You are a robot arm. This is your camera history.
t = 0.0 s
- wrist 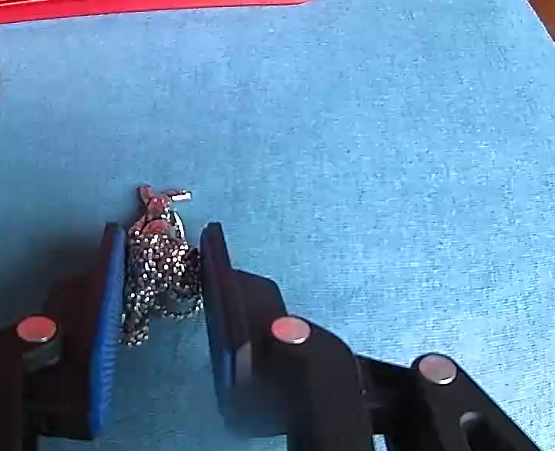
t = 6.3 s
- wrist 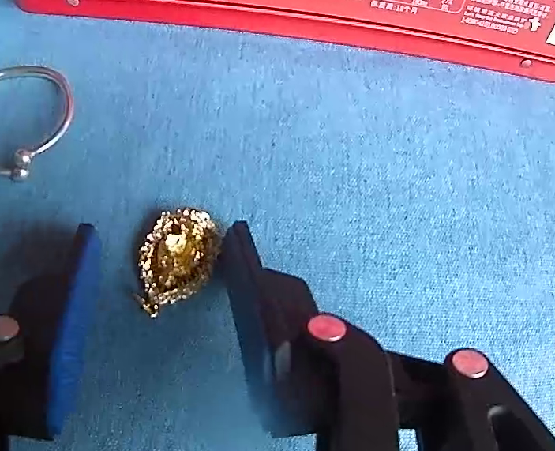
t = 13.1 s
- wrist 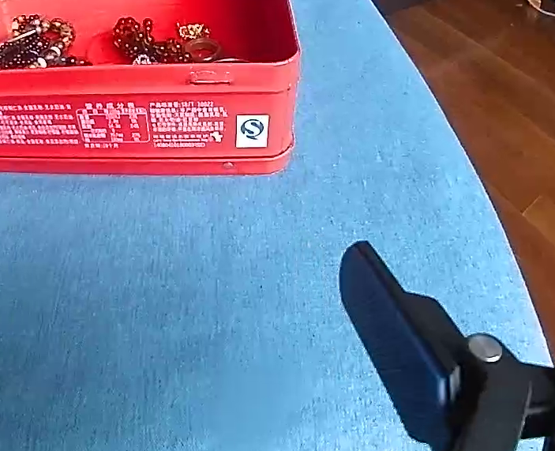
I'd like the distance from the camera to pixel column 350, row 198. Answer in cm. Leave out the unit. 25
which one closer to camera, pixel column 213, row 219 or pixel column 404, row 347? pixel column 404, row 347
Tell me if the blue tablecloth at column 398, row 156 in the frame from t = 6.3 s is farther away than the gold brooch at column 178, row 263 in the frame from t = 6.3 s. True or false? true
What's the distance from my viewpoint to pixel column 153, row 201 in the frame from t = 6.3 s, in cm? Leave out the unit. 13
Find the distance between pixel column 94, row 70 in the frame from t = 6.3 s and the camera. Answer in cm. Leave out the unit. 15
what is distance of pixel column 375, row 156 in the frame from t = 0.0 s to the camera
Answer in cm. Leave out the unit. 16
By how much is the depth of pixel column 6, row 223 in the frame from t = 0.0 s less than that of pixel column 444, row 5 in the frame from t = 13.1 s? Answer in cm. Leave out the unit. 136
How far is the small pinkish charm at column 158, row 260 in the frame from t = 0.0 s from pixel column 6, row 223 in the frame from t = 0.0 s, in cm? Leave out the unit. 6
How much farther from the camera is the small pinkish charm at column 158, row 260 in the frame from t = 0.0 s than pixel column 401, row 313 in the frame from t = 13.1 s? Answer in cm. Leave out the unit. 3
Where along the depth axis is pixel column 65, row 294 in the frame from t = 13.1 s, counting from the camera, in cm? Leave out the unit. 20
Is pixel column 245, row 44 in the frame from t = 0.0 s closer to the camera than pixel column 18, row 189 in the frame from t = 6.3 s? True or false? false
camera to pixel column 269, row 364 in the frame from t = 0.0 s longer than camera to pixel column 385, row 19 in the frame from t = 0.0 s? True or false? false
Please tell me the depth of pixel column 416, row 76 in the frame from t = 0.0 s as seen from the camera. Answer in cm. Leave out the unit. 17
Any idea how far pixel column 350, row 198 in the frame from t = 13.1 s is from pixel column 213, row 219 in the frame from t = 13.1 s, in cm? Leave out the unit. 7
